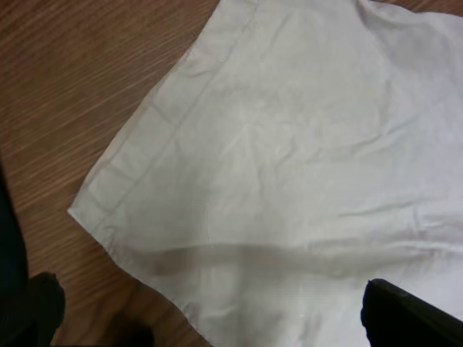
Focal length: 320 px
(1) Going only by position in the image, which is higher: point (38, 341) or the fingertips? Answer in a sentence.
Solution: The fingertips are higher in the image.
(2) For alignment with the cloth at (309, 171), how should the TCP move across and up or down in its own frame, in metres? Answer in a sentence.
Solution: The gripper should go 0.075 m to the right and 0.034 m down.
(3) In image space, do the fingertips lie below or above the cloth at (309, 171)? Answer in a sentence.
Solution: The fingertips appear below the cloth at (309, 171) in the image.
